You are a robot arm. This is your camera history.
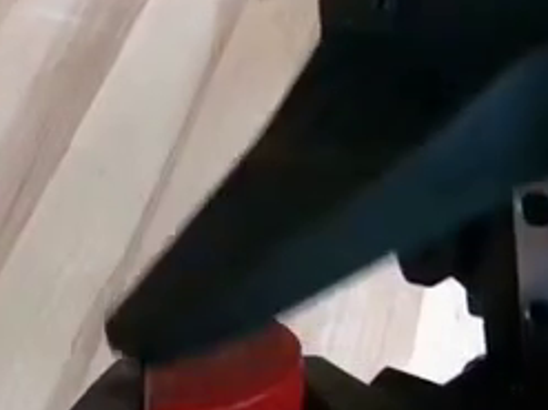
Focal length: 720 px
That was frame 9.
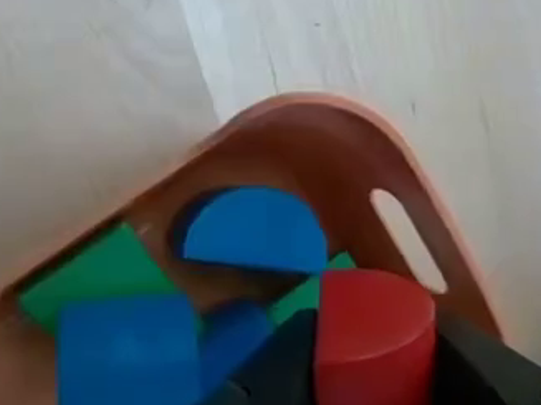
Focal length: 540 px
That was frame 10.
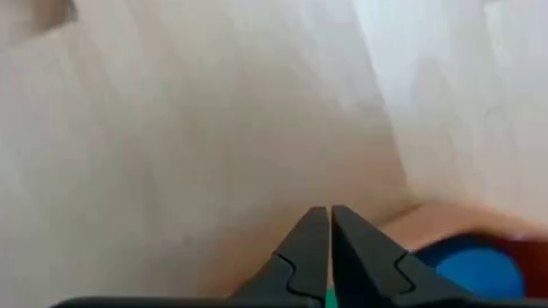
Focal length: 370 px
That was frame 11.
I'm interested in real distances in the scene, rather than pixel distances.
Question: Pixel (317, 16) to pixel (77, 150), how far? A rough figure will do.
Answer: 0.10 meters

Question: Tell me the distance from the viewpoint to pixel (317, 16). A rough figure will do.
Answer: 0.14 meters

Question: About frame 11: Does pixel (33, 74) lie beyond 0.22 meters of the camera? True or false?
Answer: False

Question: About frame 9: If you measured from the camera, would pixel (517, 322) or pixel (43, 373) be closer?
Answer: Pixel (517, 322)

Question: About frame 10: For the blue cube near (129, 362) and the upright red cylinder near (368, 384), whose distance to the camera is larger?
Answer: The blue cube

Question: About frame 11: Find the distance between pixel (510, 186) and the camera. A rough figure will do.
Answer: 0.15 meters

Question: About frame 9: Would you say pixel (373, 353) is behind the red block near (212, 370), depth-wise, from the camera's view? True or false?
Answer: True

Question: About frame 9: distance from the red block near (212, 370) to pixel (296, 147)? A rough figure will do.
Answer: 0.03 meters

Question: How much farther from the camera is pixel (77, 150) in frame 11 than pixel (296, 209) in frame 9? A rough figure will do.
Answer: 0.06 meters

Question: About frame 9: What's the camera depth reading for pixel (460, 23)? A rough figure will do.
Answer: 0.11 meters

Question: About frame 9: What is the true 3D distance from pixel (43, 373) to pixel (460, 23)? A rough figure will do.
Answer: 0.18 meters

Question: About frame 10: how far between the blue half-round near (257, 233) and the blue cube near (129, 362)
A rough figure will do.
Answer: 0.04 meters

